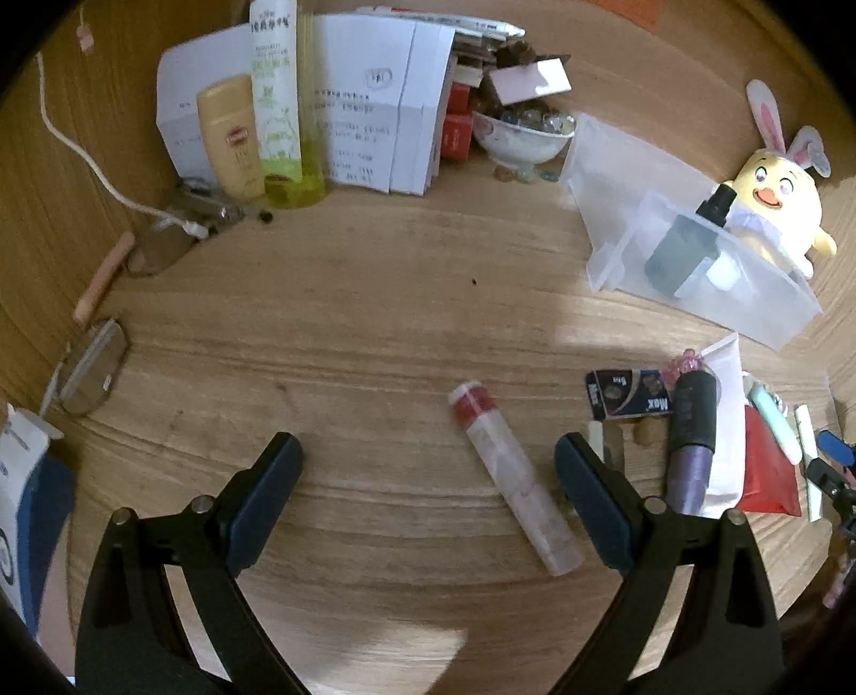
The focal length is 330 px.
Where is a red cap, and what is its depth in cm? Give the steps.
Position in the image: (475, 406)
Endpoints: (455, 413), (486, 391)
Size in pixels = √((486 − 455)² + (413 − 391)²) = 38 px
Actual size ≈ 1.4 cm
Distance from the camera = focal length × actual size ÷ size in pixels = 330 × 1.4 ÷ 38 = 12.2 cm
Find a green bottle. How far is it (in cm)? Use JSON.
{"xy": [279, 102], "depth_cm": 14.4}
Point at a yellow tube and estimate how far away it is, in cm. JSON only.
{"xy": [230, 134], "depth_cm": 15.6}
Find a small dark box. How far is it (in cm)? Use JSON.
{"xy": [629, 401], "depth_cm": 13.4}
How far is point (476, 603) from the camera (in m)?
0.089
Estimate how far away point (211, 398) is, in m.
0.123
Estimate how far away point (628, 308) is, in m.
0.182
